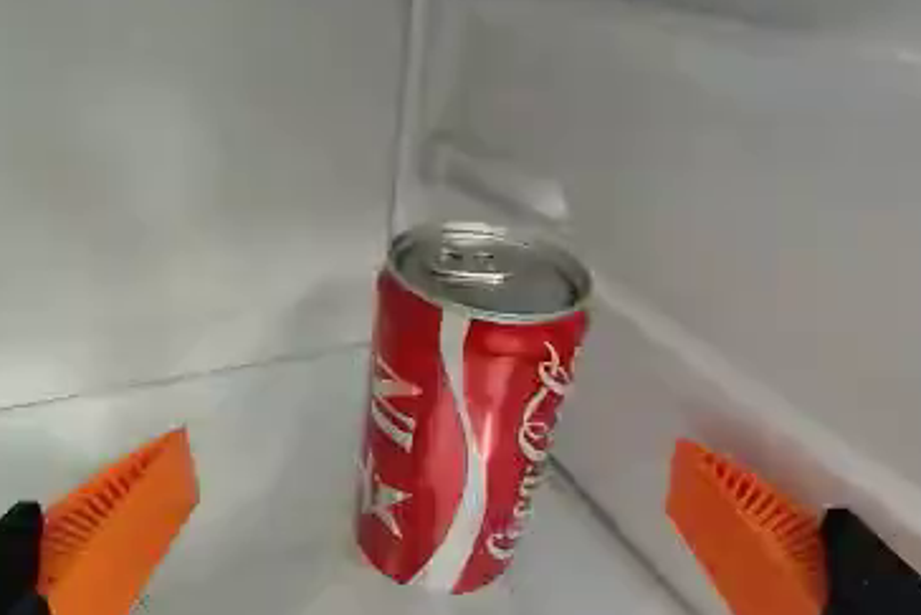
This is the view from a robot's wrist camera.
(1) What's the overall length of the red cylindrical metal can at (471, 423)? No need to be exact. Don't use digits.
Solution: one hundred seven millimetres
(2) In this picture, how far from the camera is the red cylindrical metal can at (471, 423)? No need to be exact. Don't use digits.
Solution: one hundred forty-nine millimetres
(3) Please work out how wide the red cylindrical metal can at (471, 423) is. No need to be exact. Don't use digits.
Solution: fifty millimetres
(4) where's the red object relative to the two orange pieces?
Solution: between them
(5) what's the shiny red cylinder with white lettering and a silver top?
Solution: It's a Coca-Cola drink can.
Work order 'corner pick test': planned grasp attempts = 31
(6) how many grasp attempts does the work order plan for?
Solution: The work order plans for 31 grasp attempts.
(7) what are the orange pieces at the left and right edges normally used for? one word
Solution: gripping
